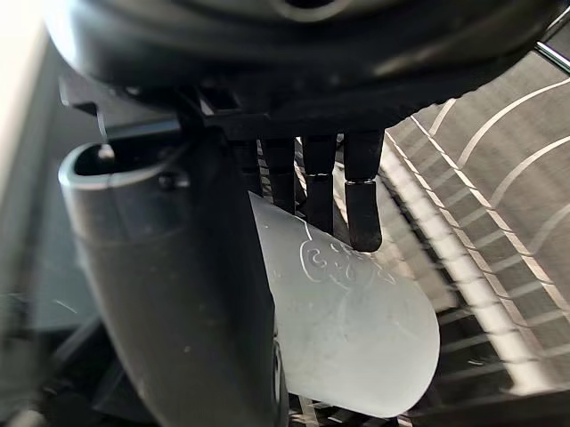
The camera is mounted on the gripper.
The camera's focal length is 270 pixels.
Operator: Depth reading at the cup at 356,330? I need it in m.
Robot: 0.103 m
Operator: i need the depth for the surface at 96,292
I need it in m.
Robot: 0.050 m
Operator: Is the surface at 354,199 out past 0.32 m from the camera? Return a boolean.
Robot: False
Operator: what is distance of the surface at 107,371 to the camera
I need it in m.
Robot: 0.089 m
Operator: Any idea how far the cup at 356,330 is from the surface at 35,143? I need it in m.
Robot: 0.249 m
